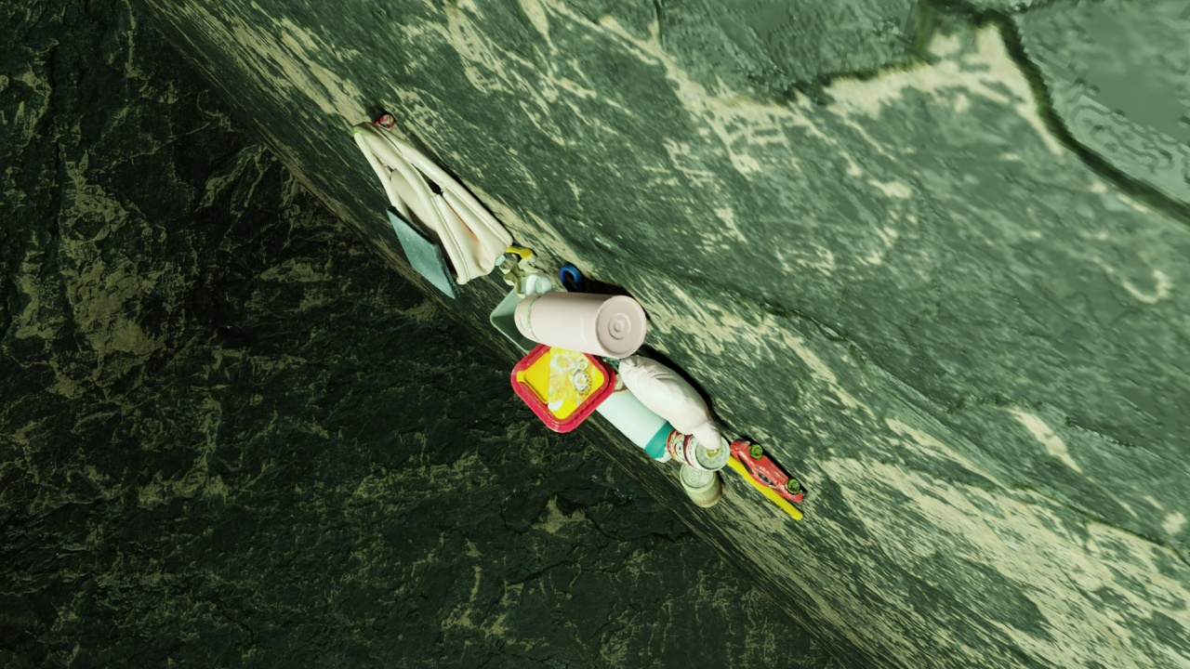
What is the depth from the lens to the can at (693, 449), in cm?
117.4
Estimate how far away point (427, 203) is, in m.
1.060
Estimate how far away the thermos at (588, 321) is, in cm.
95.1
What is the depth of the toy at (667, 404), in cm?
102.9
